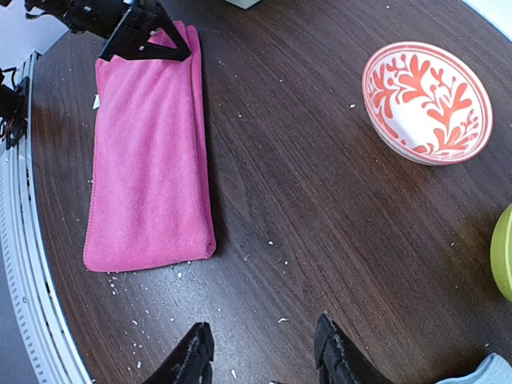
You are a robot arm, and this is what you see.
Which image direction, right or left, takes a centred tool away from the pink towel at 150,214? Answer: right
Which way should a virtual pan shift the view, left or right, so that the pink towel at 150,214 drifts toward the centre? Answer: left
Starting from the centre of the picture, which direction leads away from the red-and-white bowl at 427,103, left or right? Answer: left
